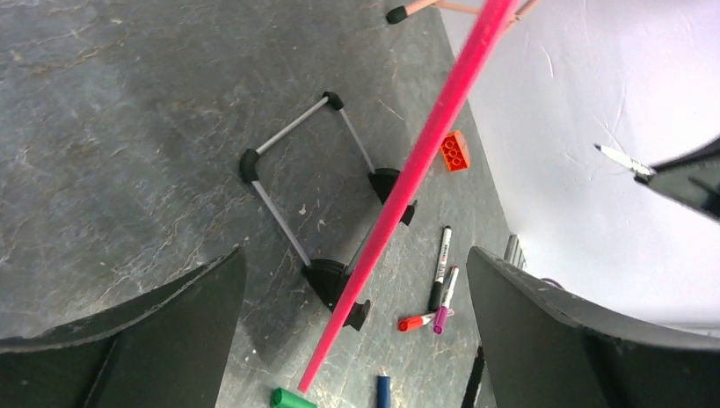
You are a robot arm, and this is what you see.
### Depth check: which is nearer the camera, the surface at <313, 188> or the surface at <476, 210>?
surface at <313, 188>

### Determine whether the surface at <293, 149> is positioned at a distance of less than 700 millimetres from the camera.
yes

### What is the direct line distance between the surface at <316, 28> and the surface at <476, 210> in mm?
452

### Give me the range from the camera to the surface at <262, 79>. Use mm.
315

### From the camera's point of view, is the surface at <316, 28> or the surface at <222, 214> farther away?
surface at <316, 28>

### Camera distance of the surface at <47, 310> in mm?
172

